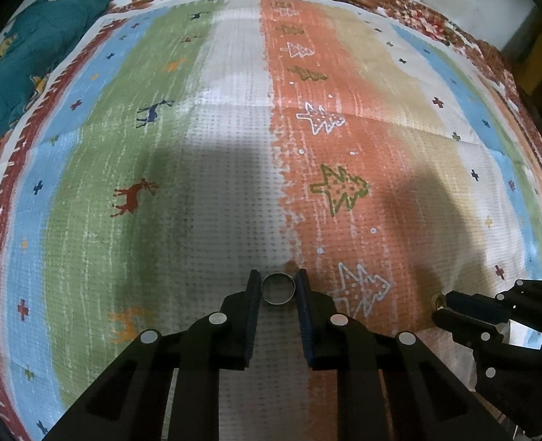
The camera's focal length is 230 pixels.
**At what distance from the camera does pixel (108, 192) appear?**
Around 13.0 centimeters.

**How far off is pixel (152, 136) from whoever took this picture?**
Maybe 14.9 centimeters.

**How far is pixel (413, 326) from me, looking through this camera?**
About 11.8 centimeters.

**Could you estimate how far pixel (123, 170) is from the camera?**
Its depth is about 13.7 centimeters.

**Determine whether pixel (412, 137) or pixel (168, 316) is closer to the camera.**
Pixel (168, 316), by the look of it.

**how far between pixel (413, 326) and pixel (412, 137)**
About 17.3 centimeters, straight-line.

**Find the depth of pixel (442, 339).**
11.5 centimeters or so.

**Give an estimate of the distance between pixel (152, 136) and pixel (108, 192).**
I'd say 5.5 centimeters.

